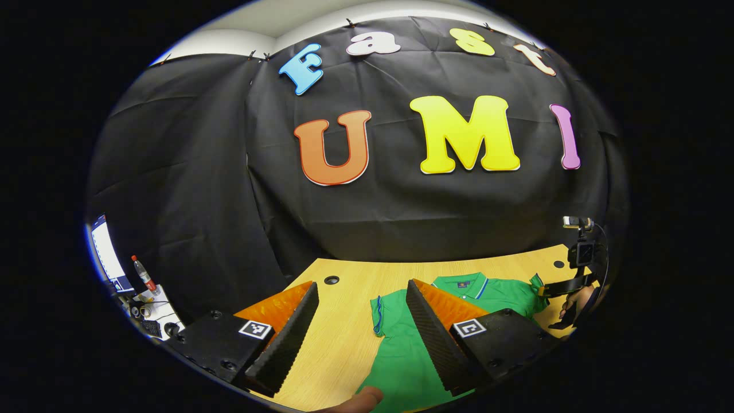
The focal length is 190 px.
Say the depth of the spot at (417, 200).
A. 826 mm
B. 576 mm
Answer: B.
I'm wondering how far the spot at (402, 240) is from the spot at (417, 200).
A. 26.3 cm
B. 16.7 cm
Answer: B.
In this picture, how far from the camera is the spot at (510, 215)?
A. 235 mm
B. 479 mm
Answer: B.
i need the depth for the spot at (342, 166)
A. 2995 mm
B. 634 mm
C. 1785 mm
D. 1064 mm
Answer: B.
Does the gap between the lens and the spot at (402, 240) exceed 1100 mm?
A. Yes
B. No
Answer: B.
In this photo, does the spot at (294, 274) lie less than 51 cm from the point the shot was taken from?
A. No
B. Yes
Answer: A.
